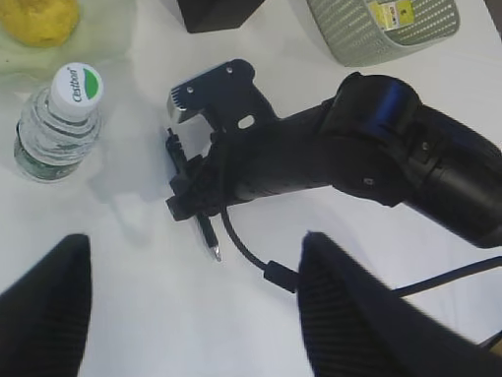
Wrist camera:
**With respect to the gripper, is the black pen holder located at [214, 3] located on the left or on the right?**
Right

**If we only count the gripper's forward direction, how far is the yellow pear from the fingertips?**
350 millimeters

**If I want the fingers aimed exactly at the yellow pear, how do I shift them without going forward?**
141 millimeters to the left / 25 millimeters up

**Still short of the black pen holder after the jaws advance 200 millimeters straight ahead? True or false?**
True

**Give me the side offset to the bottle, measured from the fingertips.**
92 millimeters to the left

**Going 170 millimeters along the direction the fingers point: short of the bottle still? True or false?**
True

